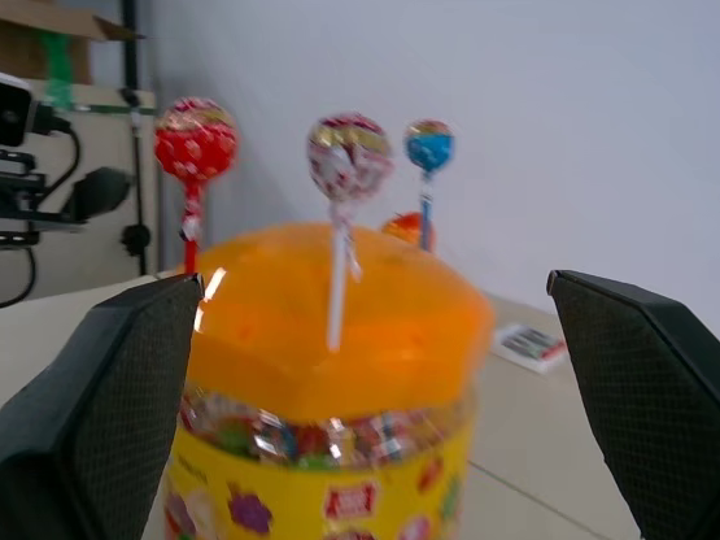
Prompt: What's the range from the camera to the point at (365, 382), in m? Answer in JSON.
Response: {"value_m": 0.163}

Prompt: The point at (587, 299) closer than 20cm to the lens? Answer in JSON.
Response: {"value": true}

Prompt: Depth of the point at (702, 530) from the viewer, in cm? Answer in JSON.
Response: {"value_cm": 6.3}

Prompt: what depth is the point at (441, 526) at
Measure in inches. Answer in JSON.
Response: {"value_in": 8.6}

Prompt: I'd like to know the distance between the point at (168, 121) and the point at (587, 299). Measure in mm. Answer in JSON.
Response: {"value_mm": 143}

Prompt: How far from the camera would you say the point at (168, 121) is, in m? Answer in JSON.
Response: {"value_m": 0.170}

